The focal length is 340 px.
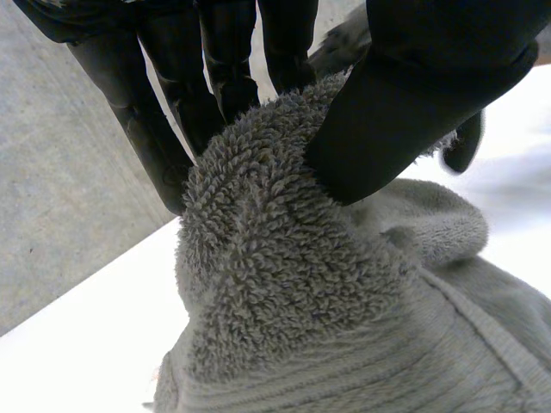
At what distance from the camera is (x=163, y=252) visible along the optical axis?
60.7cm

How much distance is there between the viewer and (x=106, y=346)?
44.4cm

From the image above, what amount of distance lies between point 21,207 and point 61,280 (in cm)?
15.0

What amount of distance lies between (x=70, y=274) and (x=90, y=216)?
115mm

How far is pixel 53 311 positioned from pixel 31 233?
143mm

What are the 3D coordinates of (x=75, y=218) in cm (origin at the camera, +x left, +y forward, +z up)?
(37.2, 62.1, -1.8)

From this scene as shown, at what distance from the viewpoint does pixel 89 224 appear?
2.083ft

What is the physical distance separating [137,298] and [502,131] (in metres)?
0.626

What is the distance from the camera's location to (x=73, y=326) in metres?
0.518

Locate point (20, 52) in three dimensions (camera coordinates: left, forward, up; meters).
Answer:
(0.413, 0.541, 0.253)

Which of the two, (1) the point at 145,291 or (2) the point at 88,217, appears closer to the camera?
(1) the point at 145,291

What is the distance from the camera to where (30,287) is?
0.599m

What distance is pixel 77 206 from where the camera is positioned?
62.0cm

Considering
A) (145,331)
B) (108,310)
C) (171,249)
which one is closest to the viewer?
(145,331)

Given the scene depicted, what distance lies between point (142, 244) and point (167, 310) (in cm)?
25.6

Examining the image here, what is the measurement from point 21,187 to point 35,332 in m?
0.244

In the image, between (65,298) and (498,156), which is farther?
(65,298)

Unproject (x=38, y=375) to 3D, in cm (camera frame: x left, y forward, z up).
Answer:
(32.1, 45.2, -22.5)

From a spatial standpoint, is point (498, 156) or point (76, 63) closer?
point (498, 156)

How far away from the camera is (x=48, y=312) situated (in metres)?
0.590

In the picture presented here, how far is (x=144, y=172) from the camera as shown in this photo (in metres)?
0.677

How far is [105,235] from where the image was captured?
0.655 m

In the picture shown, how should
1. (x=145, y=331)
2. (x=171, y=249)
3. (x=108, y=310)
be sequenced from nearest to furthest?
(x=145, y=331) → (x=108, y=310) → (x=171, y=249)
